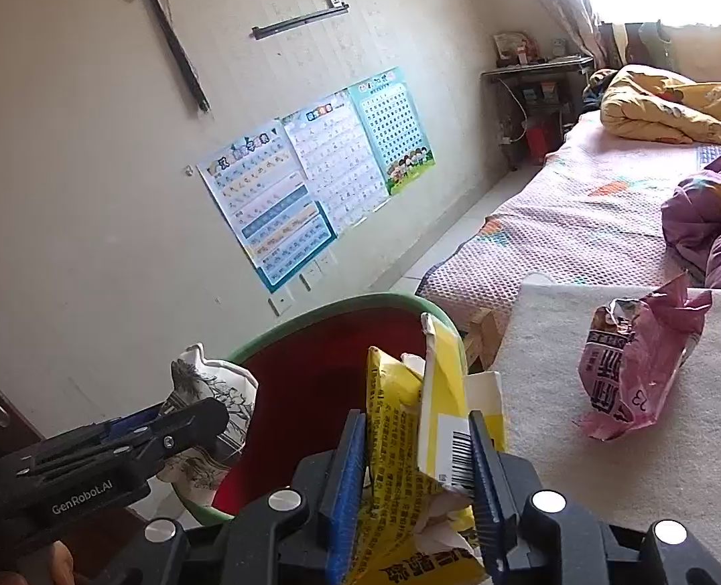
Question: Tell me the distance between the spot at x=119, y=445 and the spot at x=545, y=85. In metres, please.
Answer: 2.968 m

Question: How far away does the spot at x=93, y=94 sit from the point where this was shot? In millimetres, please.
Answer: 1024 mm

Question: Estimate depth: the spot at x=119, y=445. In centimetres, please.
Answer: 13.2 cm

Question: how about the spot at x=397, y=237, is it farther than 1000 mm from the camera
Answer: yes

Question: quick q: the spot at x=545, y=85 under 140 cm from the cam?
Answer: no

